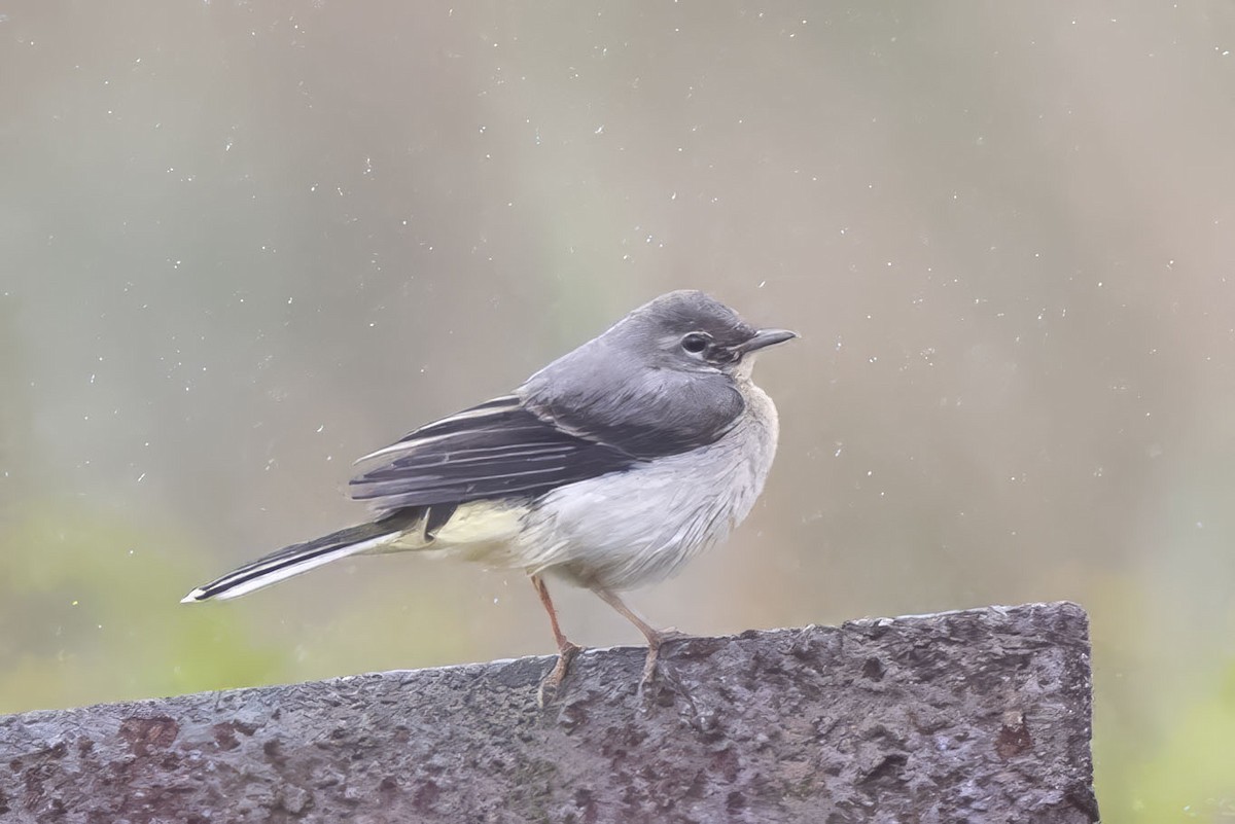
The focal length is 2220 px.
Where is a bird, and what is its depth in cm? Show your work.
Position in the image: (573, 468)
Edges: (183, 601), (796, 334)
Size in pixels = sqrt((796 - 183)^2 + (601 - 334)^2) = 669 px
True size ≈ 16.0 cm
Distance = focal length * true size / size in pixels = 2220 * 16.0 / 669 = 53.1 cm
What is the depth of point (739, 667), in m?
0.421
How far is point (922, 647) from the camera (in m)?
0.406
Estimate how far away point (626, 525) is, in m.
0.522
